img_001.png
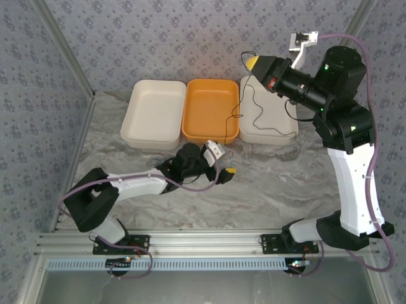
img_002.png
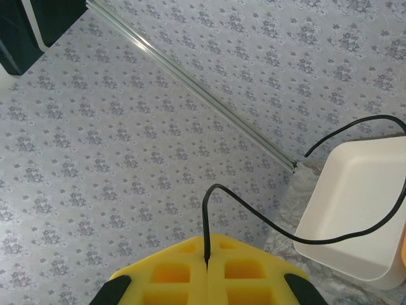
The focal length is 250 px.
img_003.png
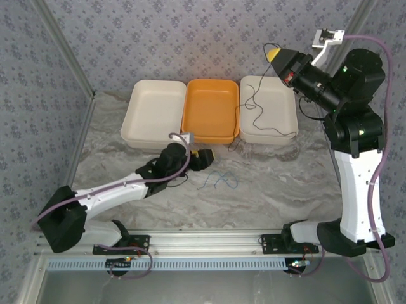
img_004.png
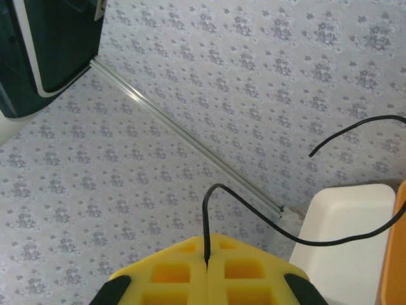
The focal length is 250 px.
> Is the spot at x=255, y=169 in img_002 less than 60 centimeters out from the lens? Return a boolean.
False
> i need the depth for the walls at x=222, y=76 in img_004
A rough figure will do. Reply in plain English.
Looking through the camera, the walls at x=222, y=76 in img_004 is about 68 centimeters away.
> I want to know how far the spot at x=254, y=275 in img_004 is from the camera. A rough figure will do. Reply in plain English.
The distance from the camera to the spot at x=254, y=275 in img_004 is 7 centimeters.
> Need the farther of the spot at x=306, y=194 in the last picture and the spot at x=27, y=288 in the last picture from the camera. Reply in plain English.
Of the spot at x=306, y=194 in the last picture and the spot at x=27, y=288 in the last picture, the one with the larger depth is the spot at x=306, y=194 in the last picture.
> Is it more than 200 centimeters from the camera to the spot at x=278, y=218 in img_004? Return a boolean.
False
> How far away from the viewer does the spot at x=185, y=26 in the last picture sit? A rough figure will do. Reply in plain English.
The depth of the spot at x=185, y=26 in the last picture is 61 centimeters.
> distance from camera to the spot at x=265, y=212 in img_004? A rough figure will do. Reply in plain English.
Relative to the camera, the spot at x=265, y=212 in img_004 sits at a depth of 107 centimeters.
